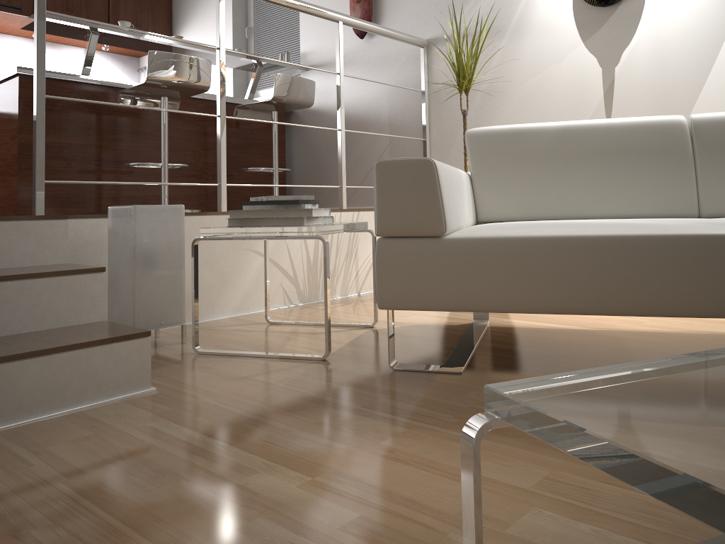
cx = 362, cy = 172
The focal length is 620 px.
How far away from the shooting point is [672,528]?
85cm

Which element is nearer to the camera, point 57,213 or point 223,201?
point 223,201

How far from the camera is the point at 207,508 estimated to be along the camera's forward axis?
3.09 feet

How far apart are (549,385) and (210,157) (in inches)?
145

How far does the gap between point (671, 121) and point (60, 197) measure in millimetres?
3016

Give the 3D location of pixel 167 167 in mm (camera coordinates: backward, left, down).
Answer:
(-3434, 1080, -29)

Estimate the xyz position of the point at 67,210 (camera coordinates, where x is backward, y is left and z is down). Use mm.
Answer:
(-3427, 1630, 210)

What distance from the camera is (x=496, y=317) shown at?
2497mm

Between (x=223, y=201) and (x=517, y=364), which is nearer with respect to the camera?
(x=517, y=364)

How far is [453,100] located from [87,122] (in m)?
2.13

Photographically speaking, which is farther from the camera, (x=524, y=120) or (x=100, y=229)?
(x=524, y=120)

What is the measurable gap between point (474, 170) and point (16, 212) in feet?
8.07

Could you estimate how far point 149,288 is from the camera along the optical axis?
80.7 inches

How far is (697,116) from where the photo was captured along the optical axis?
79.8 inches

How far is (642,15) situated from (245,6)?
134 inches

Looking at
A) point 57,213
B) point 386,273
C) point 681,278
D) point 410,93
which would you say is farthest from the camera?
point 410,93

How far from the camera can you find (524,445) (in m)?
1.16

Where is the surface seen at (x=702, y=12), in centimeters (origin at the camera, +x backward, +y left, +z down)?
(-283, -155, -73)

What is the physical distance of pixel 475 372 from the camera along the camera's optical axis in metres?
1.68

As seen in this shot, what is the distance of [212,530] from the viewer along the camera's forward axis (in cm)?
88

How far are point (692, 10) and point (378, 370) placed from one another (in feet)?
7.45

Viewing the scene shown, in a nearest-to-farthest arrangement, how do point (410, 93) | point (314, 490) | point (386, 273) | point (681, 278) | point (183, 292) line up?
point (314, 490)
point (681, 278)
point (386, 273)
point (183, 292)
point (410, 93)

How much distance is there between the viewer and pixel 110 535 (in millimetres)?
867
